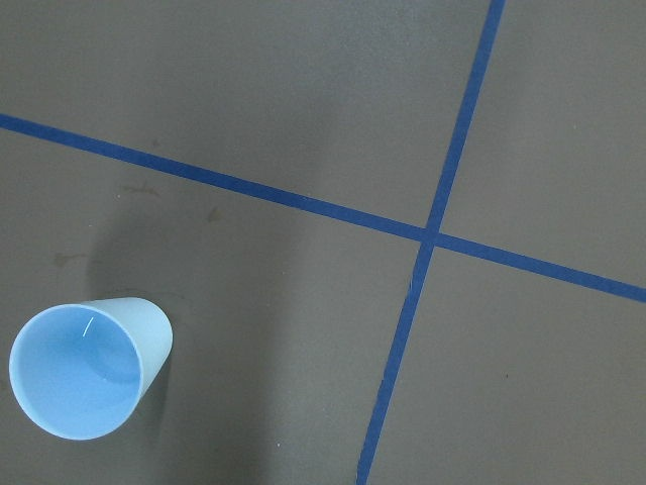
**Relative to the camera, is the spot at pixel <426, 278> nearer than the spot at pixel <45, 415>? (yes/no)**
No.

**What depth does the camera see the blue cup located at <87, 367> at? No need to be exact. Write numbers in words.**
Thirteen inches.

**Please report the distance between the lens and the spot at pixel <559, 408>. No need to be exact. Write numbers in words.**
Thirteen inches.

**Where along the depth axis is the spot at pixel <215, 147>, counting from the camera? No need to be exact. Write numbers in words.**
Thirteen inches.

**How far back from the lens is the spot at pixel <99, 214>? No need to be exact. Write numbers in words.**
Thirteen inches.

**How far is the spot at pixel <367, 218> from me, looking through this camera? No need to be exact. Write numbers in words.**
Thirteen inches.

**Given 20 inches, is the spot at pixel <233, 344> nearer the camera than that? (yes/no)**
Yes.

